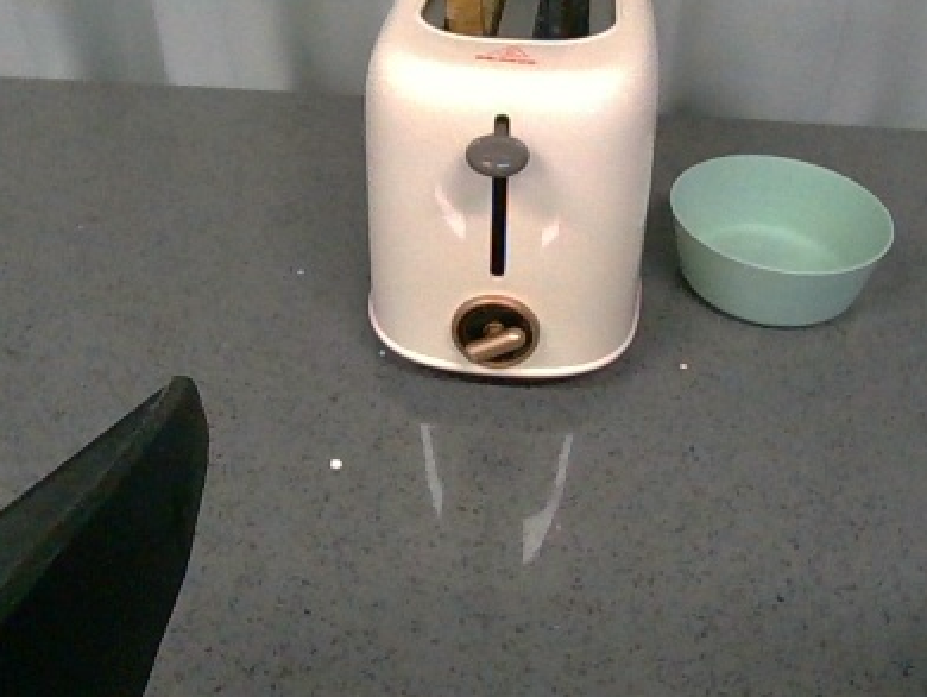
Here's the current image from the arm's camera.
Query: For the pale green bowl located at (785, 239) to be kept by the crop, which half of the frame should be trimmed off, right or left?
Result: Left.
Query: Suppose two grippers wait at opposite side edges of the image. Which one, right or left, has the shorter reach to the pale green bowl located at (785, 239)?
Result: Right.
